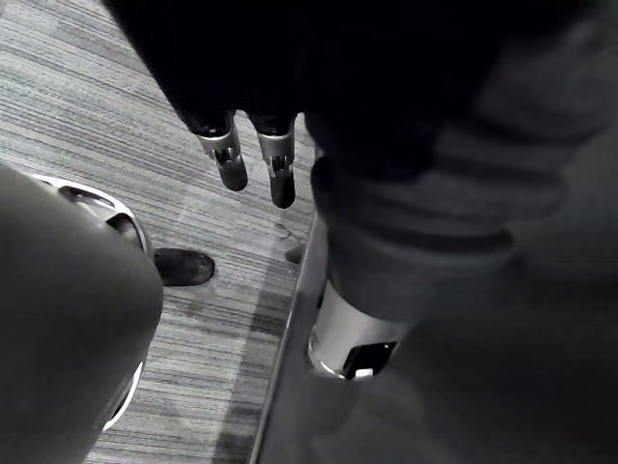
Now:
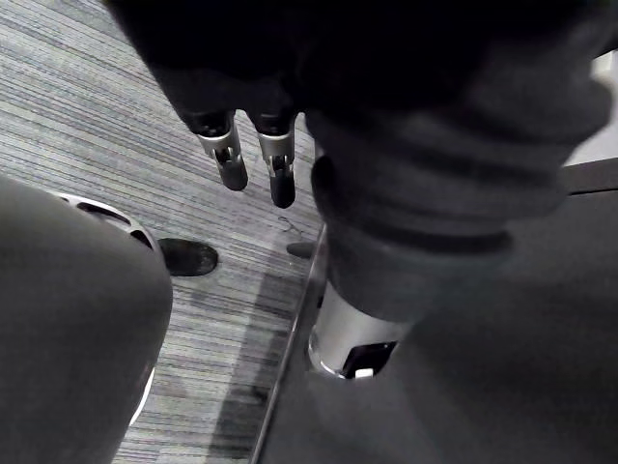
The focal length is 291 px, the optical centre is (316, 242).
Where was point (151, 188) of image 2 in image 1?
[147, 200]
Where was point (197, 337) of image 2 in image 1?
[195, 351]
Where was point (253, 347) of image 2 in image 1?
[253, 360]
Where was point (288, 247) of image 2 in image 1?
[286, 255]
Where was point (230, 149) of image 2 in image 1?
on the gripper
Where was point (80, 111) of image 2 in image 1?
[79, 128]
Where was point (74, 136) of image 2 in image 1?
[74, 152]
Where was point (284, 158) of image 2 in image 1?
on the gripper
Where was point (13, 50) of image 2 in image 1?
[17, 75]
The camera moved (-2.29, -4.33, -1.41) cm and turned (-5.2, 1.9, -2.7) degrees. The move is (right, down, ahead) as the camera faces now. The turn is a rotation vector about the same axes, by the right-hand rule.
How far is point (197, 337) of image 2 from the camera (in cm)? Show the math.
In image 1: (195, 351)
Lens distortion: small
With the camera's turn undone = (195, 351) rotated by (5.2, -1.9, 2.7) degrees = (183, 317)
Shift in y = 317 − 337 = -20 px
Pixels from centre = 317 − 242 = 75 px
Depth = (focal length × move down − pixels from centre × move ahead) ÷ shift = (291 × (-4.33) − 75 × (-1.41)) ÷ (-20) = (-1260.03 − (-105.75)) ÷ (-20) = -1154.28 ÷ (-20) = 57.7 cm
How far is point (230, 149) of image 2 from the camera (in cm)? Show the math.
In image 1: it moves with the camera, so can't triangulate
Depth ≈ 14.1 cm
